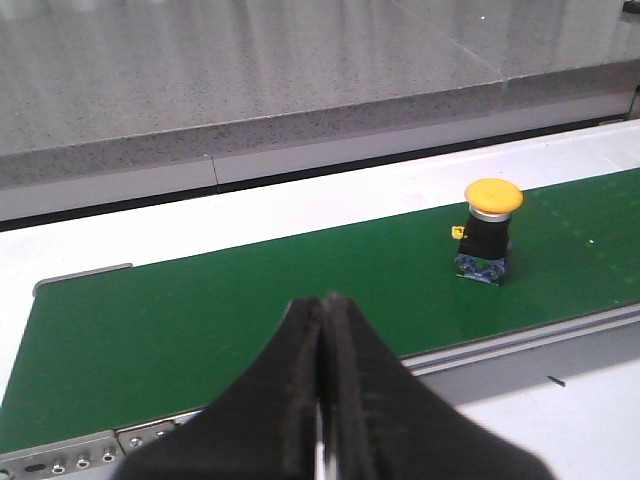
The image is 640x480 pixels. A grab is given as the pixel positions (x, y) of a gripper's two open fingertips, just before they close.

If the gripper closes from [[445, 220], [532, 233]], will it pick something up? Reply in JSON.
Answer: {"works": true}

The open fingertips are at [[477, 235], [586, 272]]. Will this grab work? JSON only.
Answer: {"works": false, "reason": "finger_hits_object"}

